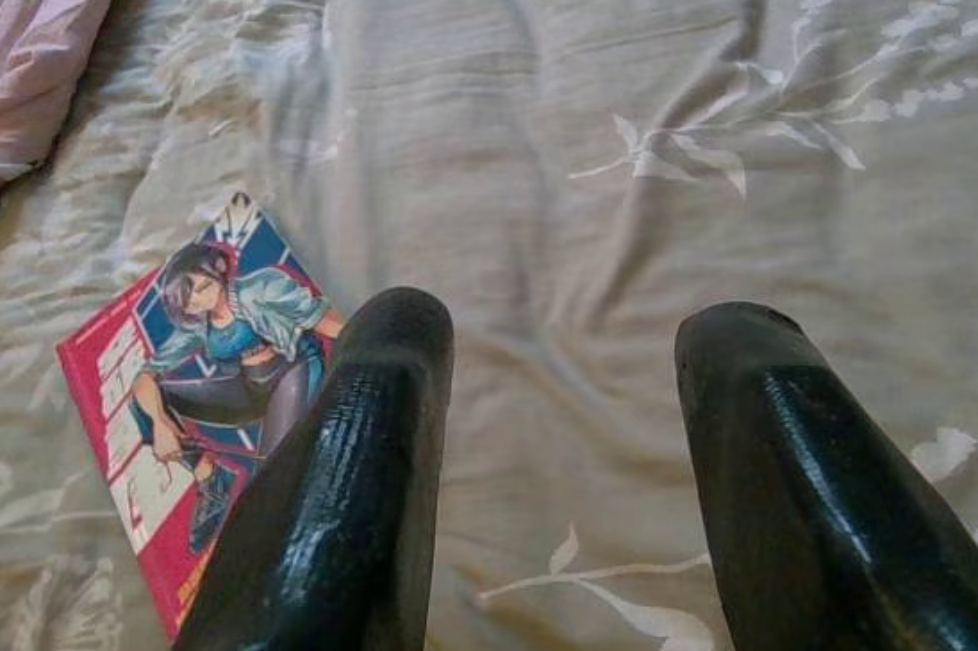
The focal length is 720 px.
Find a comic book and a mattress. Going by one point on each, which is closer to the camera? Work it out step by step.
Comic book: at (193, 373), depth ~ 37.9 cm
Mattress: at (586, 104), depth ~ 41.7 cm
Comparison: 37.9 < 41.7
Answer: comic book
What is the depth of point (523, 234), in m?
0.38
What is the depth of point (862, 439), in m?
0.07
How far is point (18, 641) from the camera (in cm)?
34.7
